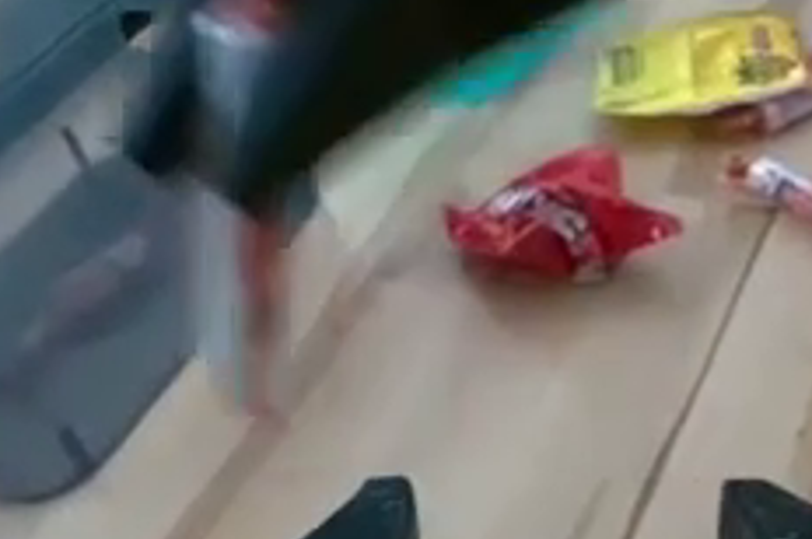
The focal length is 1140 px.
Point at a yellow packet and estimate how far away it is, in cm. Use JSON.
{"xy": [719, 61], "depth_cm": 44.2}
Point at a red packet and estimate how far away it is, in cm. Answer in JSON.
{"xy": [554, 229], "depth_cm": 37.1}
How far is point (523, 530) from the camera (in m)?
0.31
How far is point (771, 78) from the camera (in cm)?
42.7
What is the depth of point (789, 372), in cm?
33.5
